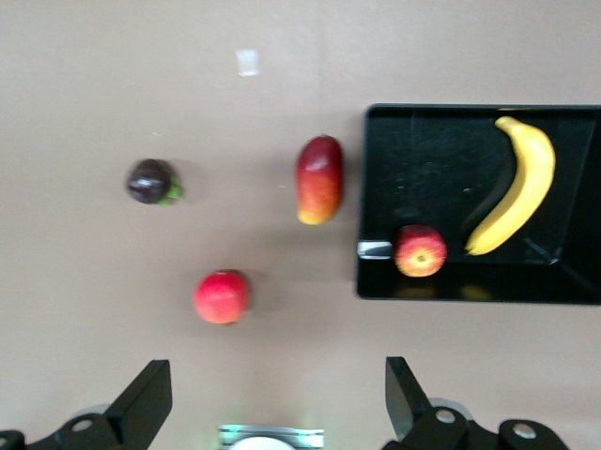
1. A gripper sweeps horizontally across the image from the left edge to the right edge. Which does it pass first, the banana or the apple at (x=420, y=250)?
The apple.
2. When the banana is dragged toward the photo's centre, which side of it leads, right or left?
Left.
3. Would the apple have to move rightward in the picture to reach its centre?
No.
